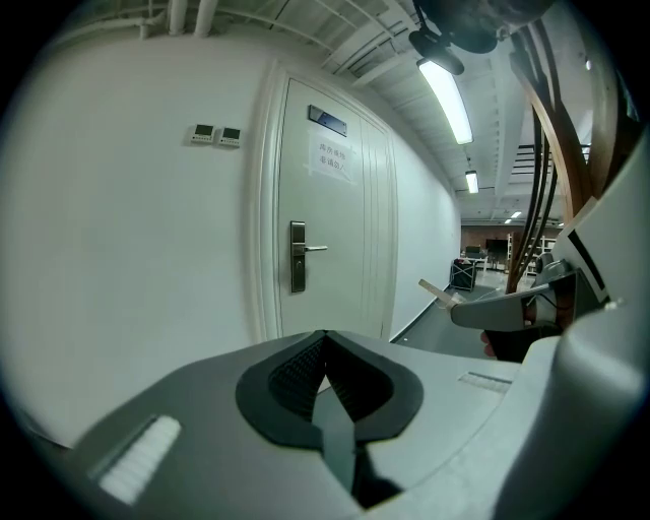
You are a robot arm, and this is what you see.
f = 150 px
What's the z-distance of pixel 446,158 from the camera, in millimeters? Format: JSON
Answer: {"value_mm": 1891}
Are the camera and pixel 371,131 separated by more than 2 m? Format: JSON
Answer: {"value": false}
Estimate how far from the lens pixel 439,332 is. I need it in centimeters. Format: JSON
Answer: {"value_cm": 147.6}
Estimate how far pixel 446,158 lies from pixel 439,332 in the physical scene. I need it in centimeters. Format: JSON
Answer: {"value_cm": 264.1}
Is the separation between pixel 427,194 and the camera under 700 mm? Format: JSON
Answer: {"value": false}
